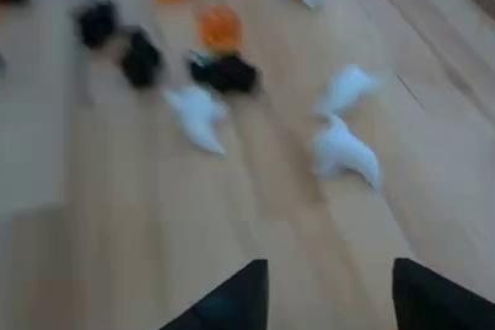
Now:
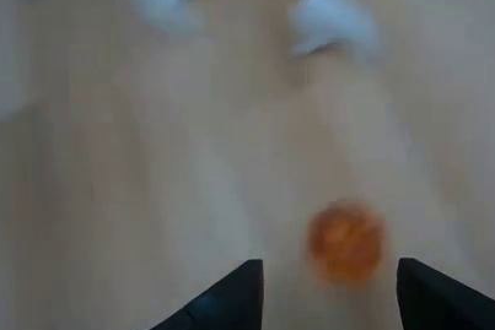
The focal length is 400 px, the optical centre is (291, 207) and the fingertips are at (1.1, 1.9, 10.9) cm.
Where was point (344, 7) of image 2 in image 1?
[354, 142]
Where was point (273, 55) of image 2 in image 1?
[290, 173]
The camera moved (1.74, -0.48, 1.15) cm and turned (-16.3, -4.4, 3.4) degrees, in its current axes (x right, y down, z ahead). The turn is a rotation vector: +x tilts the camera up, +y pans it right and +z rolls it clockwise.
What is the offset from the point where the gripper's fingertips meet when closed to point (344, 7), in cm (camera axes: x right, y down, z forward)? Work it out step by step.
Match in image 1: (354, 142)
Lens distortion: small
Corrected for the turn = (354, 142) rotated by (16.3, 4.4, -3.4) degrees = (386, 9)
Shift in x = 386 − 344 = 42 px
Pixels from centre = 386 − 291 = 95 px
Depth = (focal length × move right − pixels from centre × move ahead) ÷ shift = (400 × 1.74 − 95 × 1.15) ÷ 42 = (696 − 109.25) ÷ 42 = 586.75 ÷ 42 = 14.0 cm
Right of the camera = (x − centre x) × depth ÷ focal length = (344 − 291) × 14.0 ÷ 400 = 1.9 cm
Down from the camera = (y − centre y) × depth ÷ focal length = (7 − 207) × 14.0 ÷ 400 = -7.0 cm
From the fingertips = (right, down, depth) − fingertips = (1.9, -7.0, 14.0) − (1.1, 1.9, 10.9) = (0.8, -8.9, 3.1) cm
Between the fingers? no
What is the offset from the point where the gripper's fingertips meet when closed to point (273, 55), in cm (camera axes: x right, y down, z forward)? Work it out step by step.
Match in image 1: (290, 173)
Lens distortion: small
Corrected for the turn = (290, 173) rotated by (16.3, 4.4, -3.4) degrees = (316, 51)
Shift in x = 316 − 273 = 43 px
Pixels from centre = 316 − 291 = 25 px
Depth = (focal length × move right − pixels from centre × move ahead) ÷ shift = (400 × 1.74 − 25 × 1.15) ÷ 43 = (696 − 28.75) ÷ 43 = 667.25 ÷ 43 = 15.5 cm
Right of the camera = (x − centre x) × depth ÷ focal length = (273 − 291) × 15.5 ÷ 400 = -0.7 cm
Down from the camera = (y − centre y) × depth ÷ focal length = (55 − 207) × 15.5 ÷ 400 = -5.9 cm
From the fingertips = (right, down, depth) − fingertips = (-0.7, -5.9, 15.5) − (1.1, 1.9, 10.9) = (-1.8, -7.8, 4.6) cm
Between the fingers? no
